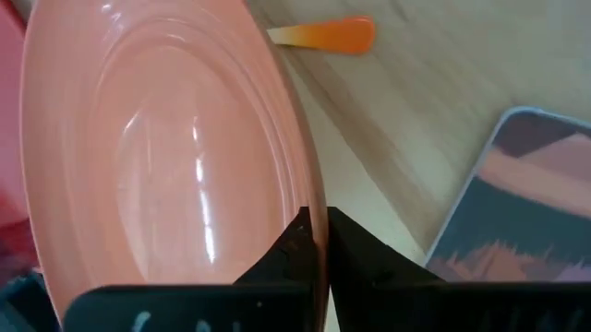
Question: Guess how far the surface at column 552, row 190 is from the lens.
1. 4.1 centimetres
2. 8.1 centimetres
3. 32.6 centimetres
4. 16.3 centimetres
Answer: 4.

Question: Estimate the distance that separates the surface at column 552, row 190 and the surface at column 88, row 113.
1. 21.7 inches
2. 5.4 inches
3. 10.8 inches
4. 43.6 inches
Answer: 3.

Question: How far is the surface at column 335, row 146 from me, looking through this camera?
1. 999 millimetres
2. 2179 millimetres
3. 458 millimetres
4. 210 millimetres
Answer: 4.

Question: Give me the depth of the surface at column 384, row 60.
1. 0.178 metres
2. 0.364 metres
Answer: 1.

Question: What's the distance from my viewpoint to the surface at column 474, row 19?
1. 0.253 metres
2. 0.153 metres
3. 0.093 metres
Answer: 2.

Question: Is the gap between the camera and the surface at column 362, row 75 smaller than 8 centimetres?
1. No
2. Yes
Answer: 1.

